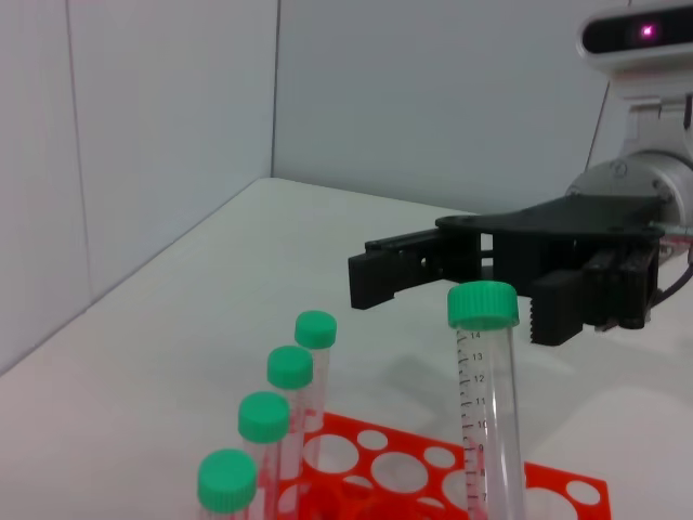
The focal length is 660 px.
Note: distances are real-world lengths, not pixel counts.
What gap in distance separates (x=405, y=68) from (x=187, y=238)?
31.6 cm

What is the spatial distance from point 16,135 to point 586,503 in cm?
38.4

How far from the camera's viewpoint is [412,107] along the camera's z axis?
772mm

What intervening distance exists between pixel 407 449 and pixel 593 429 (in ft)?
0.588

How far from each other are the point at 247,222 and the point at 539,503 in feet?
1.408

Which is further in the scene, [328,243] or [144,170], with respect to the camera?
[328,243]

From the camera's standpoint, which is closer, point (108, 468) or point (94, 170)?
point (108, 468)

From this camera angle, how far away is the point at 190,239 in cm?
65.7

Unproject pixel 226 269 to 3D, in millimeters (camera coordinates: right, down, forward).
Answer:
(-104, 6, 610)

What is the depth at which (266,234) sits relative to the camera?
68.7 centimetres

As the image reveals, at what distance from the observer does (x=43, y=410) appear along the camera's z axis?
1.379 feet

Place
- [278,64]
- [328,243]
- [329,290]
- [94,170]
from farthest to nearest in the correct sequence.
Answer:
1. [278,64]
2. [328,243]
3. [329,290]
4. [94,170]

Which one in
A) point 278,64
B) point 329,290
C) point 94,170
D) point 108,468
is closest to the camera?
point 108,468

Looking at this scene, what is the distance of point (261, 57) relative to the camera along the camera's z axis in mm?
738

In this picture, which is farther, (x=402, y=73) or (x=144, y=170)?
(x=402, y=73)

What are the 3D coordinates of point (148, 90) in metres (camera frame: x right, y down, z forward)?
(-0.153, -0.139, 0.535)

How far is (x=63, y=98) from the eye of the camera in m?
0.439

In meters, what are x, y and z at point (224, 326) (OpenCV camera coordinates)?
(-0.091, 0.051, 0.525)

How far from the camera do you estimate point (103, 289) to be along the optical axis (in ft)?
1.789

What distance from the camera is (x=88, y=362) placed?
0.467 m

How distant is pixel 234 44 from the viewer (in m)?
0.666

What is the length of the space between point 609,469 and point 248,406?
0.892 ft

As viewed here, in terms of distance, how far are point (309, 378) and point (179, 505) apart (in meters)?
0.128
